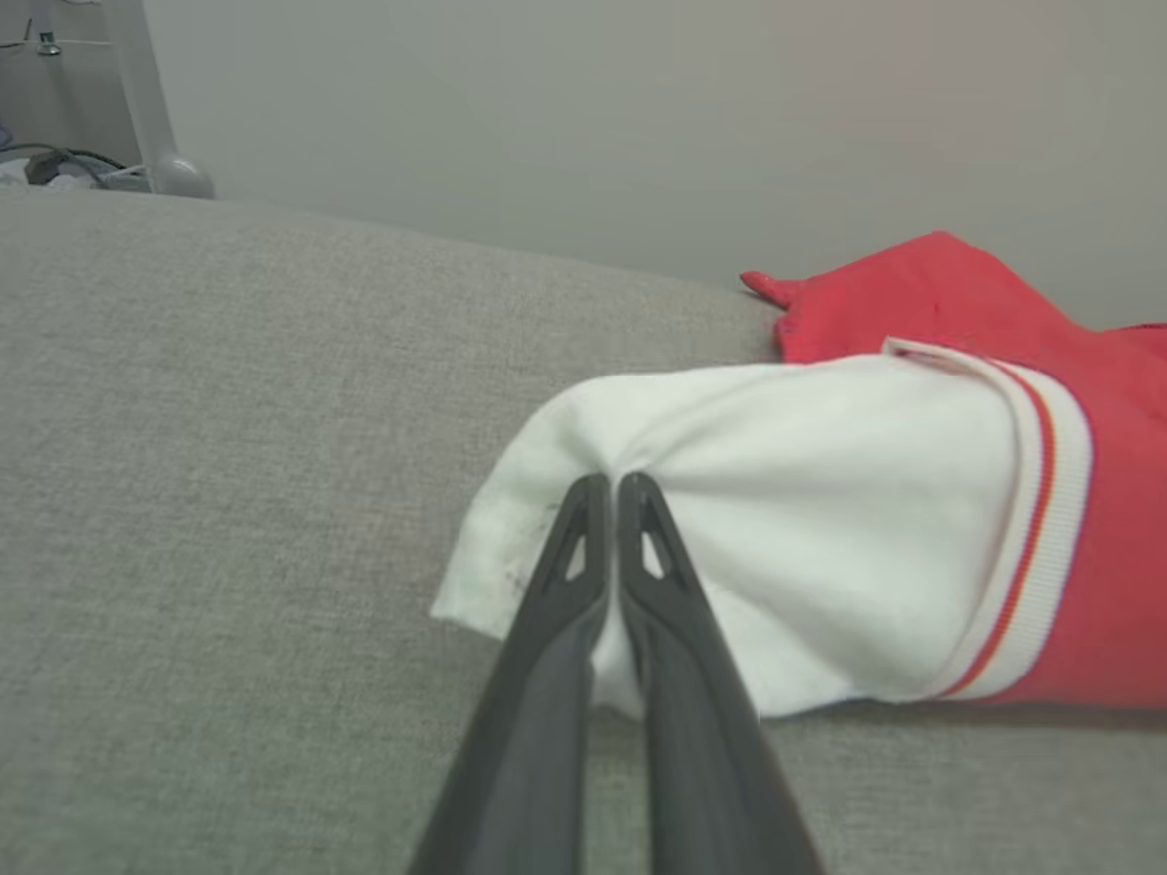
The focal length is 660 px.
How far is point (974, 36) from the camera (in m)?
0.392
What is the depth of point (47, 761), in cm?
11.4
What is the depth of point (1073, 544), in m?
0.124
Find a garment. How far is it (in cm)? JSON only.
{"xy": [972, 541], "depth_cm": 12.0}
